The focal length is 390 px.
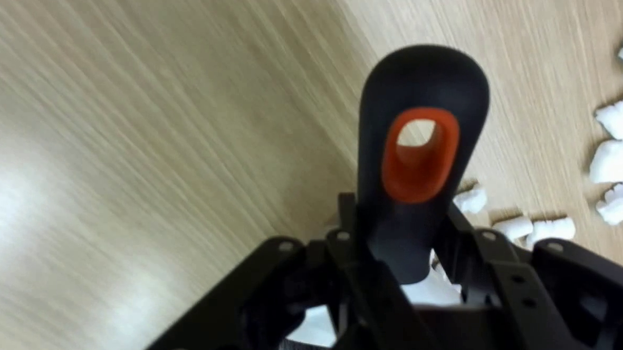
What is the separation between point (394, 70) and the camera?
10.5cm

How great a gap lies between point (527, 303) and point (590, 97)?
0.632 ft

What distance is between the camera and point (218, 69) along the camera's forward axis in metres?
0.197

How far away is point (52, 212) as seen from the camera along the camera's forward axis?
0.766 ft

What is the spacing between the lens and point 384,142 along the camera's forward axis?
11.6 cm

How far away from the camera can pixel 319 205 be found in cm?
24.7

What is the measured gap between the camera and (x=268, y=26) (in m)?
0.189

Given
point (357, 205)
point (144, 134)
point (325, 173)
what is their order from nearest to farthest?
point (357, 205), point (144, 134), point (325, 173)

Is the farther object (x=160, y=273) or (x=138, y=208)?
(x=160, y=273)

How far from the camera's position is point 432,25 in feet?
0.633

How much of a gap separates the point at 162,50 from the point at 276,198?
104 mm

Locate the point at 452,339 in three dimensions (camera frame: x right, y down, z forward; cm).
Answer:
(3.1, 3.7, 8.5)

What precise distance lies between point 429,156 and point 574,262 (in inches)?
2.00

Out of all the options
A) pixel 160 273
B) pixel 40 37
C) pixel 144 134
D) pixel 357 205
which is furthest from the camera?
pixel 160 273

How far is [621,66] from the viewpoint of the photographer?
215 millimetres

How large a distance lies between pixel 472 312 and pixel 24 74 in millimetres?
220

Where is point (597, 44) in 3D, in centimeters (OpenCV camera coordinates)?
(15.5, -7.1, 20.7)

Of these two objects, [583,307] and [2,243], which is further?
[2,243]

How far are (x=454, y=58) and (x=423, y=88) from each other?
0.040 ft

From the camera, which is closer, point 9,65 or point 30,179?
point 9,65

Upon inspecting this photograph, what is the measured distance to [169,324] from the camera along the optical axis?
0.967ft

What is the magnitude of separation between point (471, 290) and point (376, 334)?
0.058 metres

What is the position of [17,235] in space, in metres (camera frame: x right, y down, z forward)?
(-0.178, 0.037, 0.239)
